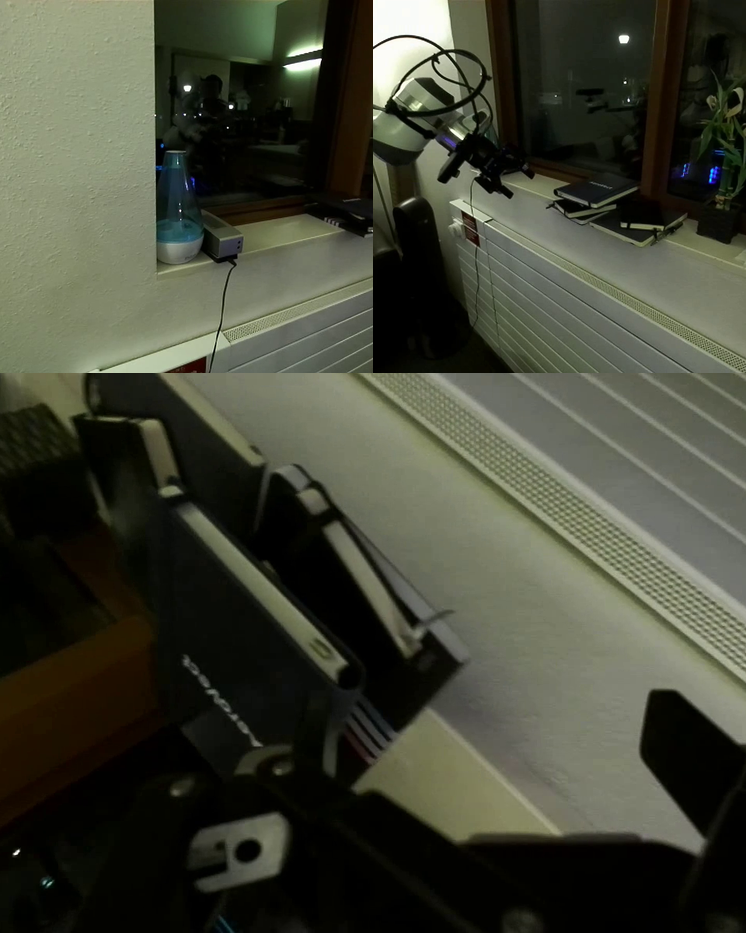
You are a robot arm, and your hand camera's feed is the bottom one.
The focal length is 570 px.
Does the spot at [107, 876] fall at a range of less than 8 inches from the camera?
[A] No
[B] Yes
B
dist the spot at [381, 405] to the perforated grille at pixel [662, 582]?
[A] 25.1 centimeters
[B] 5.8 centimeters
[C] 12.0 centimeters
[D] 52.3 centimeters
A
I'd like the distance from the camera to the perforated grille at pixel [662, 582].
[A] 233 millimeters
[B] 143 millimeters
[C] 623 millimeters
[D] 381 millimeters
D
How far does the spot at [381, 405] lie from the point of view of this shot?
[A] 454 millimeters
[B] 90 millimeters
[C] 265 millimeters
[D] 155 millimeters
A
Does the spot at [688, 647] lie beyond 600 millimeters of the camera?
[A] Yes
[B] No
B
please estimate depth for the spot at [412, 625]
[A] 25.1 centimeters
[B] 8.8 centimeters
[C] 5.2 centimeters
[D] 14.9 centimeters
A
